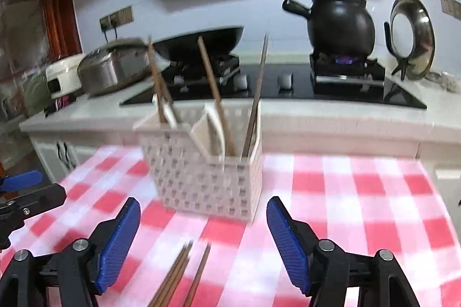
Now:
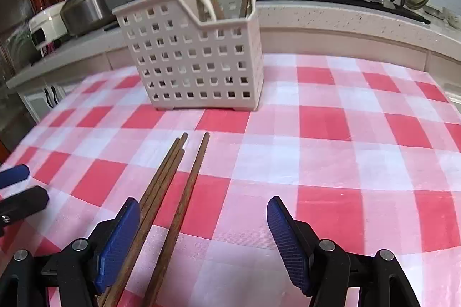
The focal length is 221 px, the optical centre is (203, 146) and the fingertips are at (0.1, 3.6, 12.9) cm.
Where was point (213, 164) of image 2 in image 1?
[212, 272]
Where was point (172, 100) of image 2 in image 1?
[181, 206]
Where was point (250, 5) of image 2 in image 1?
[254, 137]
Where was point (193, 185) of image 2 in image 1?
[196, 290]
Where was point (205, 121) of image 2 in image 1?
[208, 230]
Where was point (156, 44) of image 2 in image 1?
[170, 164]
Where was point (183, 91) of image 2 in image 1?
[191, 201]
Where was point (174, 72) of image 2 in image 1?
[184, 187]
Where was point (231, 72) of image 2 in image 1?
[232, 195]
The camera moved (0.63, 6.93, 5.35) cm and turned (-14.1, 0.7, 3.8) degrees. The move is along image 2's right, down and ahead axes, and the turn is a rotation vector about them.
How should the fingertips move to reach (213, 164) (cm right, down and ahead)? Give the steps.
Same point in image 1: (212, 272)
Lens distortion: too large to triangulate
Depth by eye ≈ 20.1 cm
Right of the camera = (x - centre x) × depth / focal length = (213 - 203) × 20.1 / 221 = 0.9 cm
Down from the camera = (y - centre y) × depth / focal length = (164 - 146) × 20.1 / 221 = 1.6 cm
Offset = (right, down, depth) - fingertips = (0.9, 1.6, 20.1) - (0.1, 3.6, 12.9) = (0.8, -2.0, 7.2) cm
Would closing now pinch that exact spot? no
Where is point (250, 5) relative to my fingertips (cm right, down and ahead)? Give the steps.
Same point in image 1: (254, 137)
Lens distortion: too large to triangulate
Depth by eye ≈ 20.5 cm
Right of the camera ≈ 5.2 cm
Down from the camera ≈ -15.8 cm
Offset = (right, down, depth) - fingertips = (5.2, -15.8, 20.5) - (0.1, 3.6, 12.9) = (5.1, -19.4, 7.6) cm
Would closing now pinch that exact spot? no
